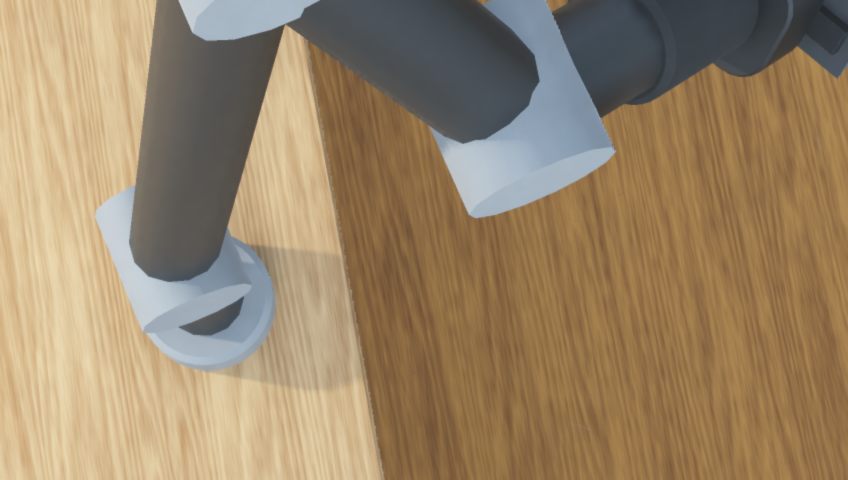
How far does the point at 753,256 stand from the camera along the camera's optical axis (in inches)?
78.01

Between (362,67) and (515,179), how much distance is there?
83 millimetres

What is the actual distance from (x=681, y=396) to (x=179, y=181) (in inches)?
44.60

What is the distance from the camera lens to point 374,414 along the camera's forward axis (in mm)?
1955

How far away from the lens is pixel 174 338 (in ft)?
4.06

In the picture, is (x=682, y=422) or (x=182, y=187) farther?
(x=682, y=422)

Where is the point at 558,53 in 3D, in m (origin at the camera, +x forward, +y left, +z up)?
(0.793, -0.050, 0.070)

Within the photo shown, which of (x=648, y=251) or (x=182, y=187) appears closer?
(x=182, y=187)

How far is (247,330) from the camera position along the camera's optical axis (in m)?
1.24

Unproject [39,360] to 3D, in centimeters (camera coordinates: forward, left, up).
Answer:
(127.1, 23.1, -7.2)

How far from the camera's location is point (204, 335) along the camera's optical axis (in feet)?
4.06

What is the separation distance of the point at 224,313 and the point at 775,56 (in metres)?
0.42

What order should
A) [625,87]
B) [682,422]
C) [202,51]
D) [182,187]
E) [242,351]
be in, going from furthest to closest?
[682,422] > [242,351] > [182,187] > [625,87] > [202,51]

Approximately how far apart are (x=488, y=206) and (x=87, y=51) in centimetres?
56.4

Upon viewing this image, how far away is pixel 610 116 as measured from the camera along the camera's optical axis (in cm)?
200.6

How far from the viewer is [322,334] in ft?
4.18

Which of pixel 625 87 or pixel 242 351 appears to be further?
pixel 242 351

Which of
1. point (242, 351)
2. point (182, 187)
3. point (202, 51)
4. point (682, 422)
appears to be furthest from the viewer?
point (682, 422)

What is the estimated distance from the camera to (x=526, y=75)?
77.4 cm

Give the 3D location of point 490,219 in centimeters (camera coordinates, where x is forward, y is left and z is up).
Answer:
(198.9, -6.2, 1.9)

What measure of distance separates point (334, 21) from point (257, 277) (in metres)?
0.56

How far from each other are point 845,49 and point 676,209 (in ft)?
3.56

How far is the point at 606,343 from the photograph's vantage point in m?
1.97
